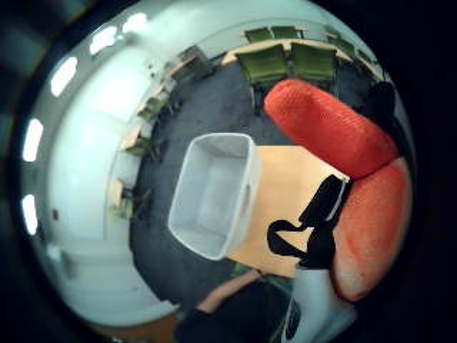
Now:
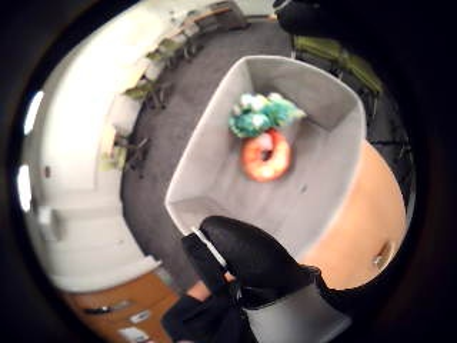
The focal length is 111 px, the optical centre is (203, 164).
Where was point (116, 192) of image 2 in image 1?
[125, 241]
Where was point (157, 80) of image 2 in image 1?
[152, 137]
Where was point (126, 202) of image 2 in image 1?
[136, 250]
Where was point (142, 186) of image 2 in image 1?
[150, 234]
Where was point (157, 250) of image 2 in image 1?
[173, 294]
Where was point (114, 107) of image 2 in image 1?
[117, 164]
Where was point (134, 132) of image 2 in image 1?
[138, 184]
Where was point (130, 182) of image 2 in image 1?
[139, 231]
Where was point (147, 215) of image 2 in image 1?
[158, 260]
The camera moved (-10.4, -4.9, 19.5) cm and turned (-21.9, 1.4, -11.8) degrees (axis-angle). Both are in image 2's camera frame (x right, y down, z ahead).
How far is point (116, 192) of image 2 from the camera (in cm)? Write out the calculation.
In image 1: (125, 241)
Lens distortion: too large to triangulate
Depth: about 210.4 cm
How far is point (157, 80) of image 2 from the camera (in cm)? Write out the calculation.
In image 1: (152, 137)
Lens distortion: too large to triangulate
Depth: about 190.9 cm
